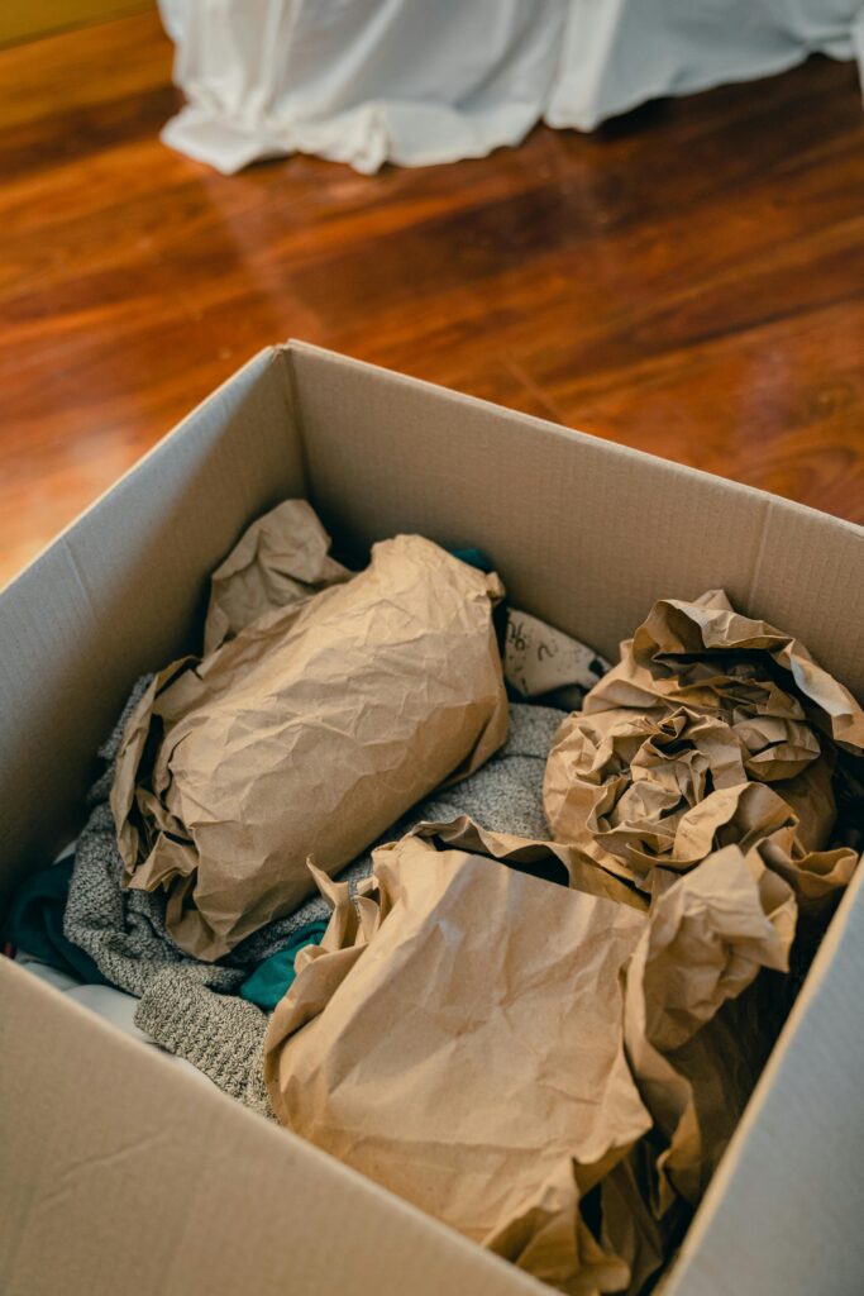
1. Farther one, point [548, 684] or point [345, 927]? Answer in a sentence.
Comparing point [345, 927] and point [548, 684], the more distant object is point [548, 684].
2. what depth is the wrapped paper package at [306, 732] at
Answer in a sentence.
The camera is separated from the wrapped paper package at [306, 732] by 34.4 inches.
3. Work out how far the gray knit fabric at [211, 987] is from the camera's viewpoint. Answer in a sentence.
The camera's distance to the gray knit fabric at [211, 987] comes out to 33.8 inches.
